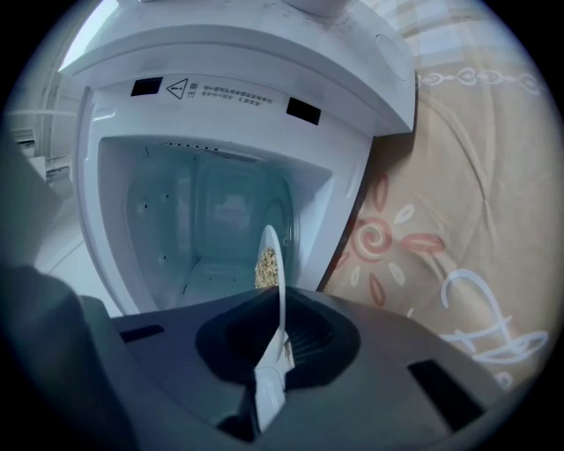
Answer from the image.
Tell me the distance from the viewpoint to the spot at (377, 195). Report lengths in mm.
About 99 mm

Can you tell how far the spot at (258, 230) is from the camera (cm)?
About 33.9 cm

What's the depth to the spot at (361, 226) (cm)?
About 11.2 cm

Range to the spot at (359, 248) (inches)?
About 4.4 in

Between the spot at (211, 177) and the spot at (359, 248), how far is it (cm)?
About 29.5 cm

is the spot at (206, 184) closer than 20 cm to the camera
Nope

